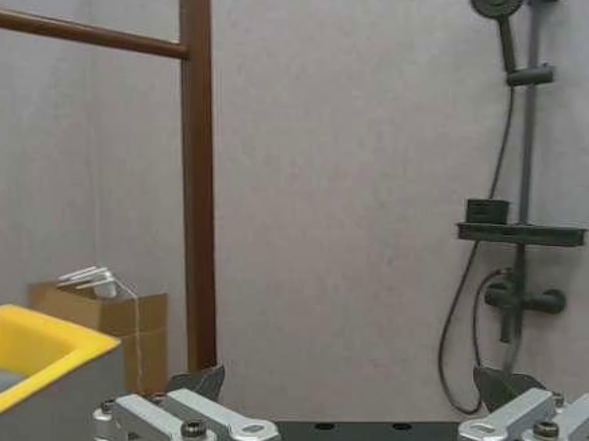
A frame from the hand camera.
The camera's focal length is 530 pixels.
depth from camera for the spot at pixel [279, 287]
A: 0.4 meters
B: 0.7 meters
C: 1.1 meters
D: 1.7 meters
D: 1.7 meters

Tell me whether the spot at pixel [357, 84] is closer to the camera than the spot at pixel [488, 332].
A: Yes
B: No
B: No

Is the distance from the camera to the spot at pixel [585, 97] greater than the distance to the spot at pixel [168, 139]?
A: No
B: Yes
A: No

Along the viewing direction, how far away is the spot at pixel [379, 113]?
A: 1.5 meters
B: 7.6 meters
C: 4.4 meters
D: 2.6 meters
A: 1.5 meters

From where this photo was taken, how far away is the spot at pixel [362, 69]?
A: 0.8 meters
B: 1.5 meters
B: 1.5 meters

